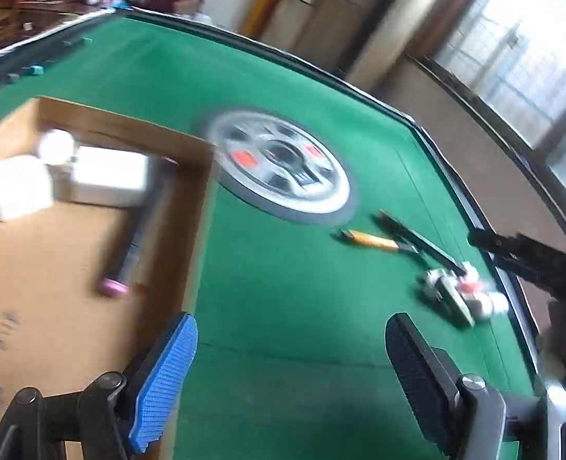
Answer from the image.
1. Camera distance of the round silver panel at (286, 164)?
39.0 cm
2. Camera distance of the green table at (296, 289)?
26.9 cm
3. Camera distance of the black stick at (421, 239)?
39.0 cm
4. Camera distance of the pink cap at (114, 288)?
18.5 cm
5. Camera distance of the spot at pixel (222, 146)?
35.9 cm
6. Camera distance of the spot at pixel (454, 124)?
149.8 cm
